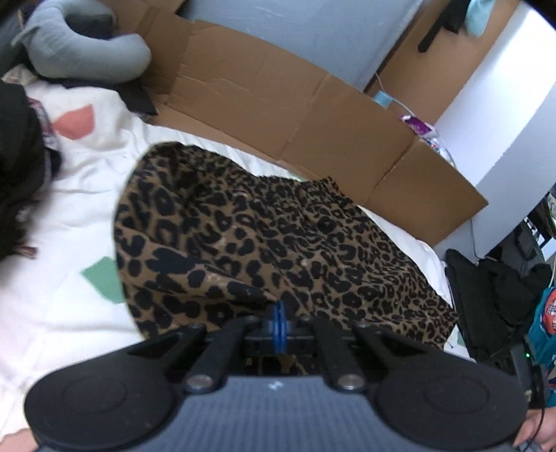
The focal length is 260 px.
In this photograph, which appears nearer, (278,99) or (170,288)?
(170,288)

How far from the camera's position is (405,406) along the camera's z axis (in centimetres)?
4.6

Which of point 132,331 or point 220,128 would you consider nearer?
point 132,331

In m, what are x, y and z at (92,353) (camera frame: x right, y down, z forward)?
(-0.143, 0.086, 0.147)

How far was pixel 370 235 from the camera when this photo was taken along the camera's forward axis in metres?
0.42

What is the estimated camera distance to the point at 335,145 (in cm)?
52.0

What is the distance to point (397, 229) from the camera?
0.52m

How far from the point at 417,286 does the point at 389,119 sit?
34.6 cm

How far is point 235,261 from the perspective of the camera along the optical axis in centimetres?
24.8

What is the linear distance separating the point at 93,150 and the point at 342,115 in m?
0.47

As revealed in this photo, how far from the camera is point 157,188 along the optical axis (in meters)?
0.22

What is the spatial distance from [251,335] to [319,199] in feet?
1.16

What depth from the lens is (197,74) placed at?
452 millimetres

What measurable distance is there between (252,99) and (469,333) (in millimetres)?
651

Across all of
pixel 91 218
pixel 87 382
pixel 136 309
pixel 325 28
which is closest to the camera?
pixel 87 382

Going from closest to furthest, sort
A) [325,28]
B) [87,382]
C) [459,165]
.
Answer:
[87,382] < [325,28] < [459,165]

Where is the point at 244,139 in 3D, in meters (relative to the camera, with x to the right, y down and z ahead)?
(-0.072, -0.233, 0.539)

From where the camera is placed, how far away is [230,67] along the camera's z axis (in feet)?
1.44

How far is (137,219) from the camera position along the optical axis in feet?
0.62

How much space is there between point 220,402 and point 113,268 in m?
0.21

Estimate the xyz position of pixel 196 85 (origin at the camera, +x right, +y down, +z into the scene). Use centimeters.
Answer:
(-17.6, -34.8, 46.8)

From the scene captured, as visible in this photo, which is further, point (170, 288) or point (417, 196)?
point (417, 196)

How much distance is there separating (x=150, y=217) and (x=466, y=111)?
29.45 inches
